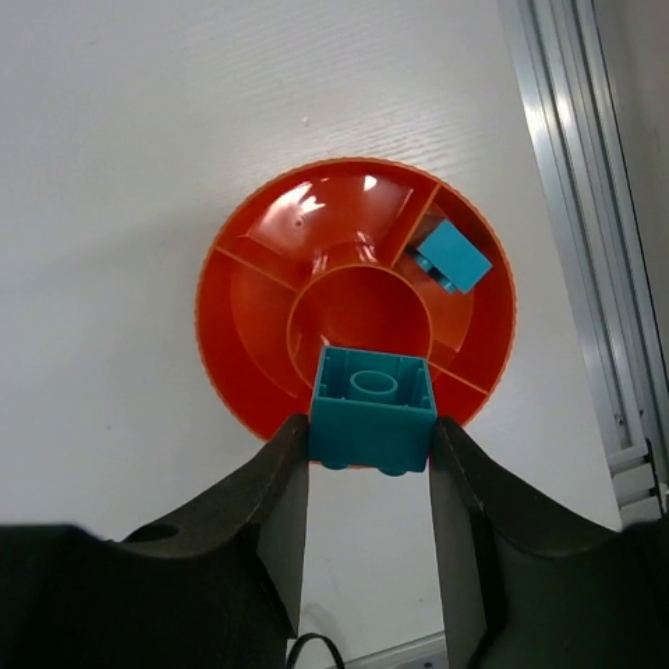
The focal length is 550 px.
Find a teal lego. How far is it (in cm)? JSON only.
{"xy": [371, 407], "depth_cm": 13.8}
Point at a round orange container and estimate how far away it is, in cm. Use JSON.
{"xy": [243, 310], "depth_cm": 29.4}
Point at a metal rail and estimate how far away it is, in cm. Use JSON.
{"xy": [595, 236], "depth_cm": 37.2}
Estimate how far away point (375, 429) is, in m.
0.140
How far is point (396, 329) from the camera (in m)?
0.253
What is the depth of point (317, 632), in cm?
41.0
